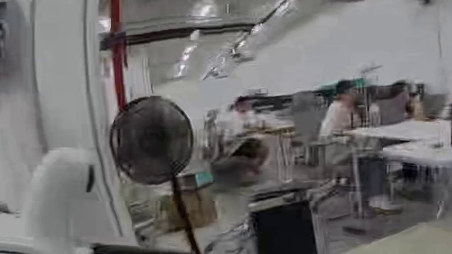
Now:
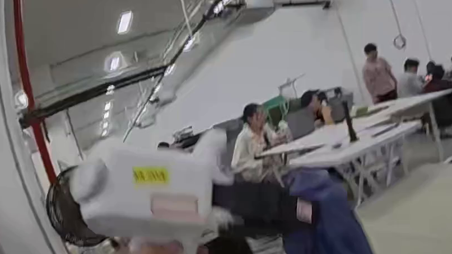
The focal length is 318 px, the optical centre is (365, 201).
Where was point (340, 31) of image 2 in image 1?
[435, 29]
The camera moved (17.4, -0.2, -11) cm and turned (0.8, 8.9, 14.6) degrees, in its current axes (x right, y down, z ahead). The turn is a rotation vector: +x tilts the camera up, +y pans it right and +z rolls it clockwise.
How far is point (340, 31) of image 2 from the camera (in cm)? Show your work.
In image 1: (435, 29)
Lens distortion: too large to triangulate
Depth: about 834.4 cm
